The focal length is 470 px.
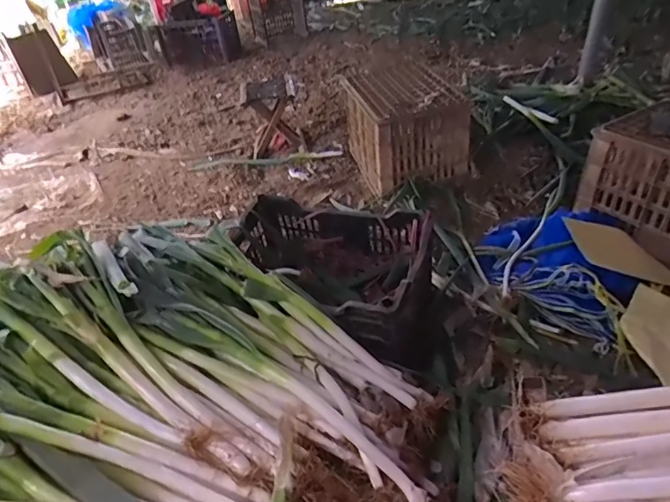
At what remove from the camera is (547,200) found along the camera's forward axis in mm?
1529

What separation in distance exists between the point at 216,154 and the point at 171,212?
0.528 m

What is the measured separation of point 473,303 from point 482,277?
106mm

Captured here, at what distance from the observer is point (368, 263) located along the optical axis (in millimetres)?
1199

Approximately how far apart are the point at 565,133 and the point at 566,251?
98.4cm

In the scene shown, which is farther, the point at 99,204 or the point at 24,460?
the point at 99,204

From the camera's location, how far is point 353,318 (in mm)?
902

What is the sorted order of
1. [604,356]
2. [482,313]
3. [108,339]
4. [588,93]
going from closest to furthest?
[108,339], [604,356], [482,313], [588,93]

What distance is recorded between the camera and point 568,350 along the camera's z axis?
1077 mm

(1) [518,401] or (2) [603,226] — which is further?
(2) [603,226]

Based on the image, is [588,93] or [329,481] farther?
[588,93]

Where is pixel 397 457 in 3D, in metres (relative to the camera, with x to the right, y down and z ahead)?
(0.097, 0.325, 0.734)

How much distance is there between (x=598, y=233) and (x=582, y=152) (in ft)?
3.112

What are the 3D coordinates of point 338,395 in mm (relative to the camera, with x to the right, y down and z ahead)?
(7, 245, 790)

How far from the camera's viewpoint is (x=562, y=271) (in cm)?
112.4

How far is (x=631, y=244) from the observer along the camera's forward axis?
3.969 feet

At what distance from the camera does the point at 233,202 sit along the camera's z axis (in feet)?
5.821

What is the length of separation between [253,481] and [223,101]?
242.2 cm

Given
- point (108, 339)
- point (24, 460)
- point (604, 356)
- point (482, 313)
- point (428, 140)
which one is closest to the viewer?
point (24, 460)

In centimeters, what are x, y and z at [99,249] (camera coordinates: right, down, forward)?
(-50.4, -0.4, 99.9)

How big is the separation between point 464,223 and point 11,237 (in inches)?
65.81

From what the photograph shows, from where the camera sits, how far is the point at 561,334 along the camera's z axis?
1099 mm

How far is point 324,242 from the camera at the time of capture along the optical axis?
121.7 cm
